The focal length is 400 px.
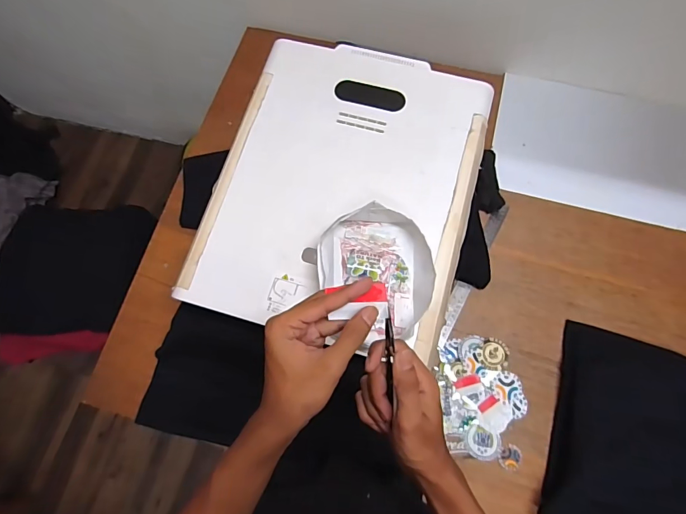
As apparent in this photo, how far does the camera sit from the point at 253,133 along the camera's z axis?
26.11 inches

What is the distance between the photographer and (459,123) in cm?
66.4

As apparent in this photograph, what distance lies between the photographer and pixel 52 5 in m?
1.51

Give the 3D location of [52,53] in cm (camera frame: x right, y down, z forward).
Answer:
(-123.2, -86.6, 164.4)

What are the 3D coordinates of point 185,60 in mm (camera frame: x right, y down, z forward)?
(-690, -865, 1718)

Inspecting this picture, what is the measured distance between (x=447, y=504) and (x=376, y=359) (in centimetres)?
14.4

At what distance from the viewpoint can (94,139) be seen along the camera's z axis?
5.884 ft

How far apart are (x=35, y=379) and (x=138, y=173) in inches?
36.72

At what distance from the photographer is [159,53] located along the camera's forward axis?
1664mm

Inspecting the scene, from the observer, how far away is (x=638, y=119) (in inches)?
33.44

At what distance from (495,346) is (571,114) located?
0.52m

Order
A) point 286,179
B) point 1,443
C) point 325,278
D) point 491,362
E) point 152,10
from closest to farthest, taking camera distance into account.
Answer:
point 325,278, point 286,179, point 491,362, point 1,443, point 152,10

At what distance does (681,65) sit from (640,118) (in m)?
0.12

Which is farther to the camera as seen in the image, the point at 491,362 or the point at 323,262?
the point at 491,362

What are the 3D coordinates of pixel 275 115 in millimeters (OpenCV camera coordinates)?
(-116, -242, 672)

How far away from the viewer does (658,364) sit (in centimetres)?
74.2

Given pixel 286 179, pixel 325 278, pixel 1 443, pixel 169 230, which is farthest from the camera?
pixel 1 443

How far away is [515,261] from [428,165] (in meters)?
0.28

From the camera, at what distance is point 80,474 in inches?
54.02

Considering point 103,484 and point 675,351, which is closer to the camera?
point 675,351

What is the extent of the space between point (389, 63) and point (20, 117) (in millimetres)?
2005

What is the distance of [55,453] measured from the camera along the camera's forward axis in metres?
1.41
